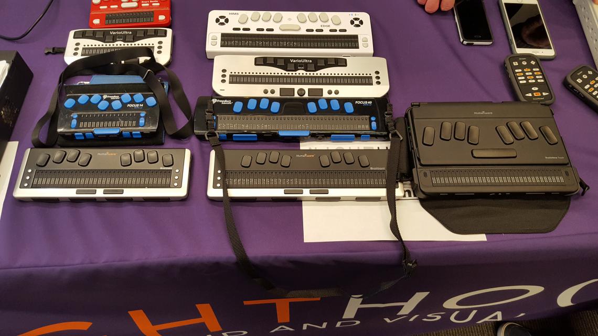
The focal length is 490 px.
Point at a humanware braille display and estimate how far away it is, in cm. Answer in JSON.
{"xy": [302, 174], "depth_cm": 74.4}
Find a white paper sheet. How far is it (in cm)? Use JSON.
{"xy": [371, 215], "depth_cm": 73.4}
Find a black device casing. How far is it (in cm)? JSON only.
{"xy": [487, 172], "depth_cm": 73.7}
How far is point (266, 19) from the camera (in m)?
0.89
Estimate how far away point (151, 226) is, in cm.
72.2
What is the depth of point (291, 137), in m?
0.78
